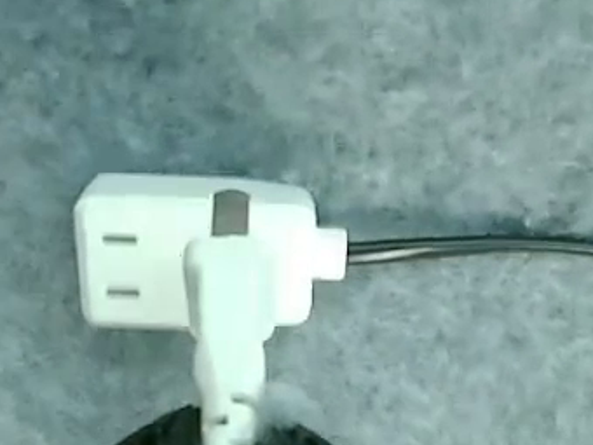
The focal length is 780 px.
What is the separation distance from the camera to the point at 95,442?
19.5 centimetres

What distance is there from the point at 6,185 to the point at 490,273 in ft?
0.363

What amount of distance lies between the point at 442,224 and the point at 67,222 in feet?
0.276

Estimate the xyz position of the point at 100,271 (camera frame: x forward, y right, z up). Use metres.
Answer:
(0.160, -0.040, -0.010)

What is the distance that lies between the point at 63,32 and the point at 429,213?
0.086 meters

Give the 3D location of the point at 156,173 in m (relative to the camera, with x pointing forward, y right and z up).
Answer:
(0.172, -0.031, 0.011)

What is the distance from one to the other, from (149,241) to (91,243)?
1.2 centimetres

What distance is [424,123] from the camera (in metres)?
0.168

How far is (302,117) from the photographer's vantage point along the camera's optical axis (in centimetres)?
16.7

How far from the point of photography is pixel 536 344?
0.188 metres

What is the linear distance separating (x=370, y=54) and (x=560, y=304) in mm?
74

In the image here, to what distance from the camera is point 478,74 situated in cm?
16.4

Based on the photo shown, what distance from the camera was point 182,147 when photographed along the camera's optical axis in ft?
0.557

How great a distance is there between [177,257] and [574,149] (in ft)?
0.285

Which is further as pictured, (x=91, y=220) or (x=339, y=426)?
(x=339, y=426)

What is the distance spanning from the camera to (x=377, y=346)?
0.188 meters

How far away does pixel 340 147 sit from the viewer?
17.0 cm

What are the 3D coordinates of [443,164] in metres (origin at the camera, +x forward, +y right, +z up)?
(0.172, 0.032, 0.012)

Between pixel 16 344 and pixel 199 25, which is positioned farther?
pixel 16 344

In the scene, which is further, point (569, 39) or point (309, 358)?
point (309, 358)

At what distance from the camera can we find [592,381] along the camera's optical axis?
0.191 metres
